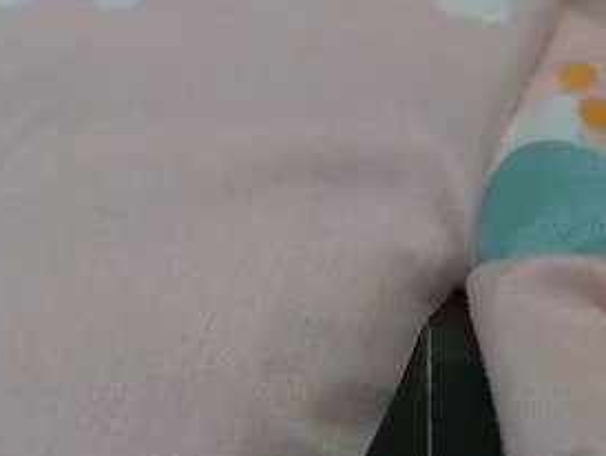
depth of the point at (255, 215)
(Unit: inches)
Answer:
Close to 4.5 in.
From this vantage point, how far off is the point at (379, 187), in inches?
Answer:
It's about 4.5 in away.
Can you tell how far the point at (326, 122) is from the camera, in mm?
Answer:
122 mm from the camera.
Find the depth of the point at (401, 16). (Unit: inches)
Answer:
About 5.2 in from the camera.
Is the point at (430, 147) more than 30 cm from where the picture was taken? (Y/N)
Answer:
N
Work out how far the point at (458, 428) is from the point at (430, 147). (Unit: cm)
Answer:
It's about 4.9 cm.
